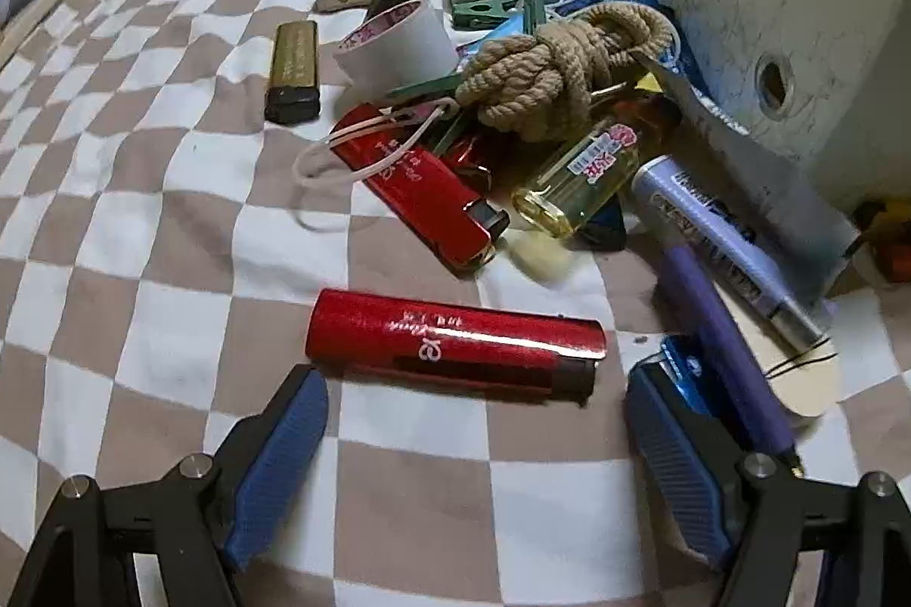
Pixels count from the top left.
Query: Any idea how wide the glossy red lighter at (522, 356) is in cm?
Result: around 2.1 centimetres
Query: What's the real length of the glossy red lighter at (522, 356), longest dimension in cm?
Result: around 7.8 centimetres
